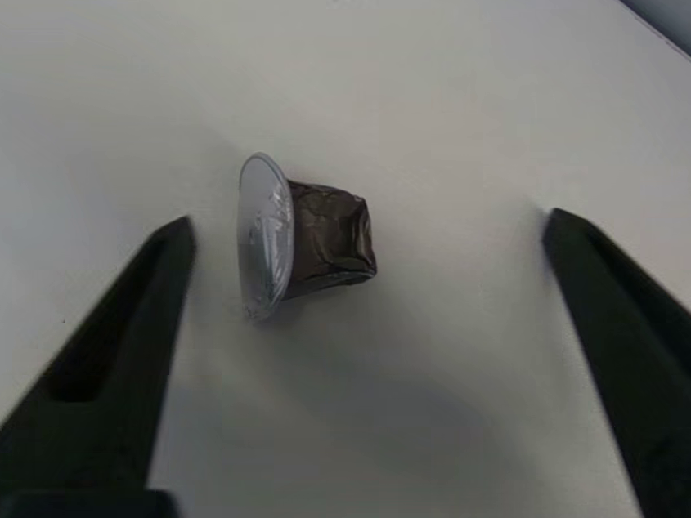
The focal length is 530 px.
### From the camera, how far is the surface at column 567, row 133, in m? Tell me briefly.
Maybe 0.128 meters.

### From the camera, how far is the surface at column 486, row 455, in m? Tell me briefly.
Maybe 0.123 meters.

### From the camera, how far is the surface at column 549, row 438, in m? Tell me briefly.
Maybe 0.124 meters.

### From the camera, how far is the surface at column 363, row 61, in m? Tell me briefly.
Maybe 0.128 meters.

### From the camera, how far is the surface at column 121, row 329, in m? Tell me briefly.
Maybe 0.086 meters.

